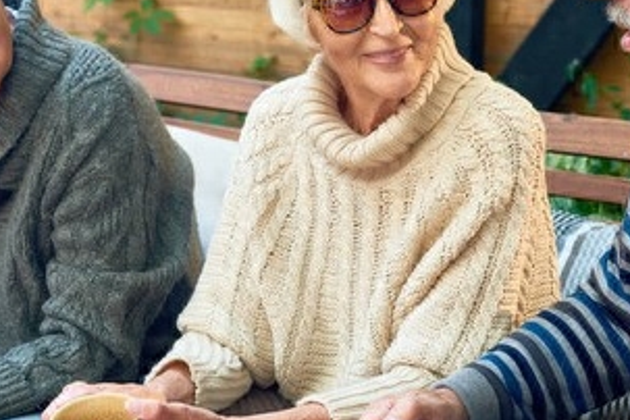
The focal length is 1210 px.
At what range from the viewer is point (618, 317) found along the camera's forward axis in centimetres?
194

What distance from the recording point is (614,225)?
8.31ft

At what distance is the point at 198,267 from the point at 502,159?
33.6 inches

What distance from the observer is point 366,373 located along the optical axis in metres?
2.13

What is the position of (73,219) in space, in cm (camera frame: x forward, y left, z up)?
(238, 47, -2)

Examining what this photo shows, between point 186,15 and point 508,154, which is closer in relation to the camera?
point 508,154

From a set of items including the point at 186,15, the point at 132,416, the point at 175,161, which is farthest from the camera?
the point at 186,15

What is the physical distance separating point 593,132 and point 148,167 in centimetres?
98

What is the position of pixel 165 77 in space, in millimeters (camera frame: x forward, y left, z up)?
(3315, 404, 356)

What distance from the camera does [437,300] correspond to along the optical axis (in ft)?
6.81

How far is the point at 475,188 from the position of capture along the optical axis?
2069 millimetres

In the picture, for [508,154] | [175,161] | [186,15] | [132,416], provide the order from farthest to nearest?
1. [186,15]
2. [175,161]
3. [508,154]
4. [132,416]

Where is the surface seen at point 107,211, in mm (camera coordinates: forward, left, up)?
(2383, 405, -3)

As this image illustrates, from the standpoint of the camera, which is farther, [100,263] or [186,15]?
[186,15]

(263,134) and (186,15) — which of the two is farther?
(186,15)

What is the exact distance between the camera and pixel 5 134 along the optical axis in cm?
239

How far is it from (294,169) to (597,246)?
660 millimetres

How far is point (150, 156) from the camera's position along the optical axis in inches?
98.4

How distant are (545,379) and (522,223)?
0.96 feet

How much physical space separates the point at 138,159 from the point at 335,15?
22.0 inches

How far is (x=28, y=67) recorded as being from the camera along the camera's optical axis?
2.42 meters

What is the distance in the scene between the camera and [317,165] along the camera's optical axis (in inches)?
87.6

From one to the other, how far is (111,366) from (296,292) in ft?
1.44
